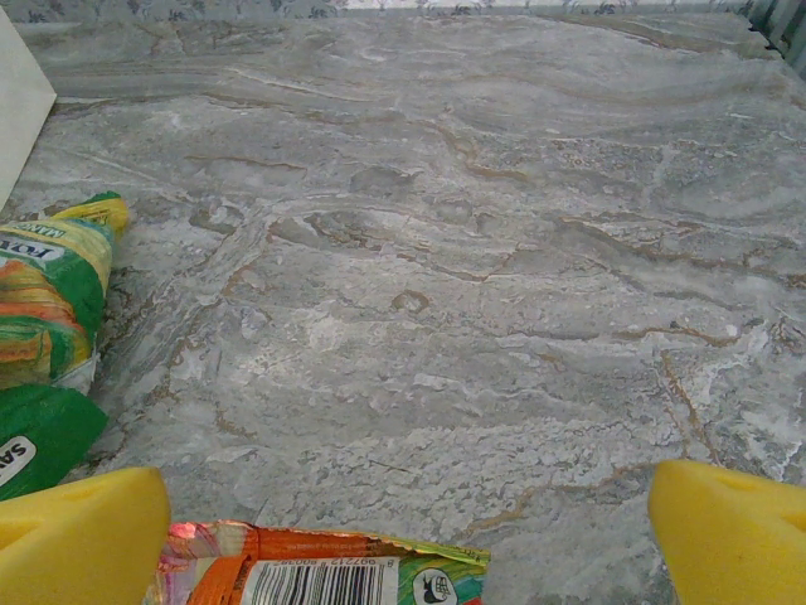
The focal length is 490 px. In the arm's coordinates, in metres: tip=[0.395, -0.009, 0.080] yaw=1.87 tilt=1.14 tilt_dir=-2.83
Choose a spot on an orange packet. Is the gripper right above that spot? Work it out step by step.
Orange packet: pixel (328, 574)
Going straight down, the gripper lands at: (413, 545)
Error right in the image ≈ -0.020 m
Error up in the image ≈ -0.006 m
Image right, in the arm's axes = (cos(yaw), sin(yaw)) = (cos(1.87), sin(1.87)) = (-0.295, 0.956)
Image up, in the arm's axes = (-sin(yaw), cos(yaw)) = (-0.956, -0.295)
Move = error right · image right + error up · image up = -0.020 · (-0.295, 0.956) + (-0.006) · (-0.956, -0.295) = (0.012, -0.017) m
Goal = tip + move = (0.395, -0.009) + (0.012, -0.017) = (0.407, -0.026) m
Distance to move = √(0.012² + (-0.017)²) = 0.021 m
Lined up (within 0.02 m)? 0.021 ≥ 0.02, so no
